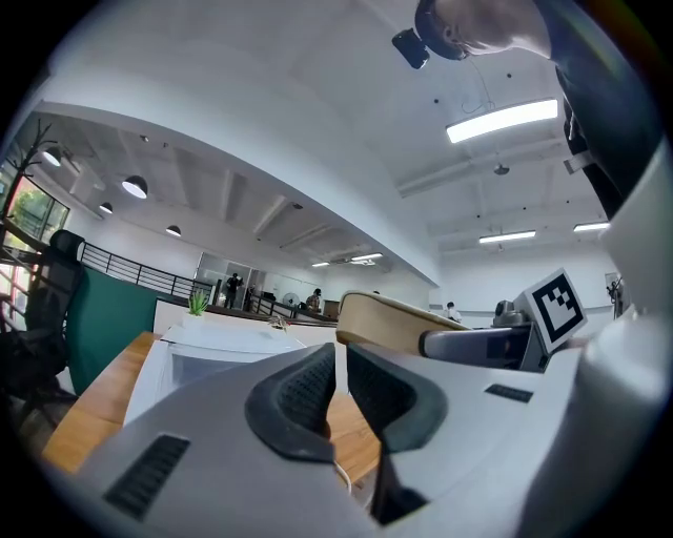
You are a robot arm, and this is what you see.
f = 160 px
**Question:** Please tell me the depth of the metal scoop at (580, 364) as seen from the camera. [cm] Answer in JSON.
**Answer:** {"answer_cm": null}

**Question:** Compare the depth of the spot at (348, 297) and the spot at (251, 244); which is closer to the camera? Answer in JSON.
**Answer:** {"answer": "spot at (348, 297)"}

**Question:** The container at (388, 314) is less than 34 cm from camera, true? Answer in JSON.
**Answer:** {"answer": true}

